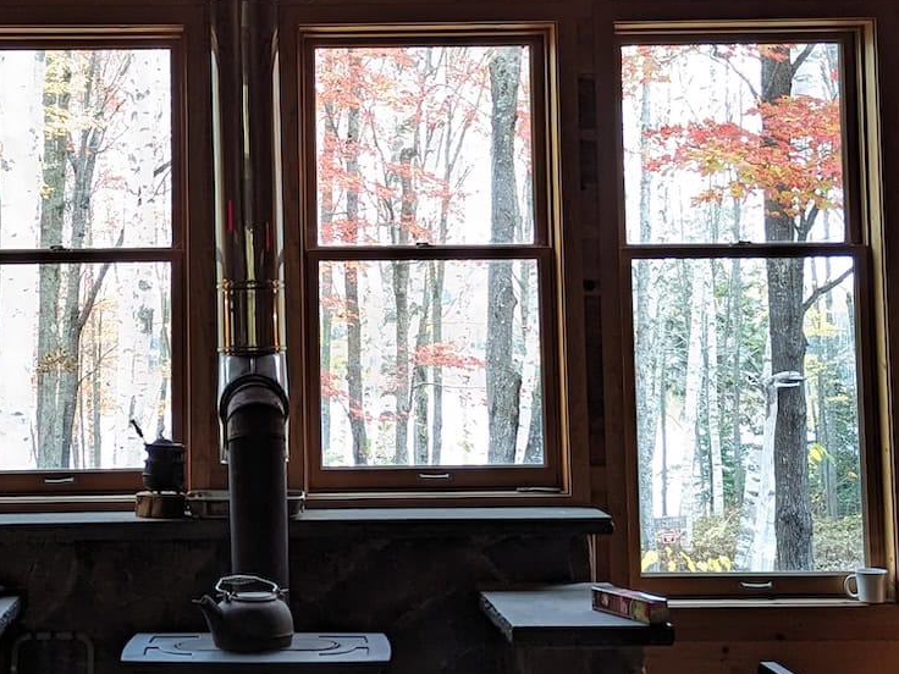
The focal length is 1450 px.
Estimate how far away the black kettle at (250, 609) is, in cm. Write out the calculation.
Edge pixels: (201, 612), (291, 612)
Actual span ~ 21.5 cm
Apparent span = 291 - 201 = 90 px
Distance = focal length * actual span / apparent span = 1450 * 21.5 / 90 = 346.4 cm
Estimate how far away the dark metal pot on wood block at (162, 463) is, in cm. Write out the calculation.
Edge pixels: (140, 424), (144, 518)
Actual span ~ 26.0 cm
Apparent span = sqrt((144 - 140)**2 + (518 - 424)**2) = 94 px
Distance = focal length * actual span / apparent span = 1450 * 26.0 / 94 = 401.1 cm
